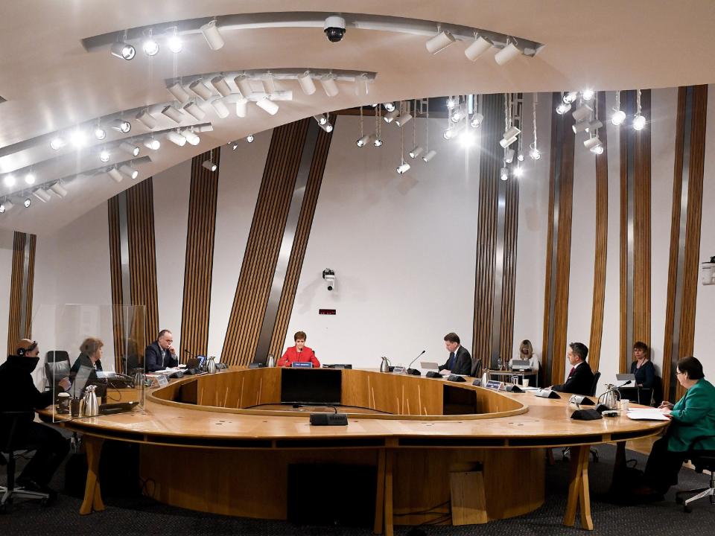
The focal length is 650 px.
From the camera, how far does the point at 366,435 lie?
3641 mm

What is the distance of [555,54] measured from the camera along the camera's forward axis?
3.95 meters

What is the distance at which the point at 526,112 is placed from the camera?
34.6 ft

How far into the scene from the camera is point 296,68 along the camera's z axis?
4.86 metres

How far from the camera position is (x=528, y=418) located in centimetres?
441

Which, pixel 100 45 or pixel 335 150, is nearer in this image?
pixel 100 45

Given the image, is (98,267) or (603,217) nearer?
(603,217)

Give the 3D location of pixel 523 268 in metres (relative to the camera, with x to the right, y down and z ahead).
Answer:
(2.74, 0.01, 10.65)

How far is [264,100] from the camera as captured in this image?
17.2ft

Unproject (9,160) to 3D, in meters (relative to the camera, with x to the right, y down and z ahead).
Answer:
(-3.28, -1.01, 6.09)

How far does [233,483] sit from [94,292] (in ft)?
23.8

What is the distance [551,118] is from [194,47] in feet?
24.1

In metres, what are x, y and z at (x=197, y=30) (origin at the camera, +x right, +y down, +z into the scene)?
(-0.93, -1.38, 3.75)

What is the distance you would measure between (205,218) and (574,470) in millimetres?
7879

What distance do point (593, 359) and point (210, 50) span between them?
21.6 ft

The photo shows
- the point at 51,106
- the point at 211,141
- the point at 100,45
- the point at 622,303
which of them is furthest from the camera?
the point at 622,303

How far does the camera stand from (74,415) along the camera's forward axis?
13.5ft

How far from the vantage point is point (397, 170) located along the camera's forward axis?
34.8 ft

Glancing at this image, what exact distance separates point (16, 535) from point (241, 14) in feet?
10.7

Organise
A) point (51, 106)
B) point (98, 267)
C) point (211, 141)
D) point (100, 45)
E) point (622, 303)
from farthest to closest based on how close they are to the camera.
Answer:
point (98, 267), point (622, 303), point (211, 141), point (51, 106), point (100, 45)

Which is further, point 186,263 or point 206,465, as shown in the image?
point 186,263

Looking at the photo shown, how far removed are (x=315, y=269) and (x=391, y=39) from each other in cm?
689

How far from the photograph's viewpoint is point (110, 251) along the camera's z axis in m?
10.4
